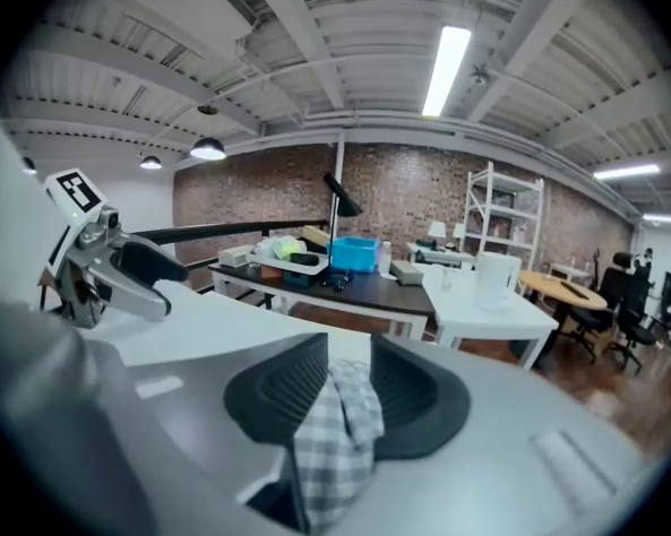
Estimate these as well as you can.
Q: Tell me the distance from the viewpoint to pixel (403, 257).
A: 8.8 feet
Q: Find out if pixel (404, 192) is farther than 10 feet from the camera
A: No
Q: How far from the camera would you say pixel (414, 277) is?
A: 2.7 feet
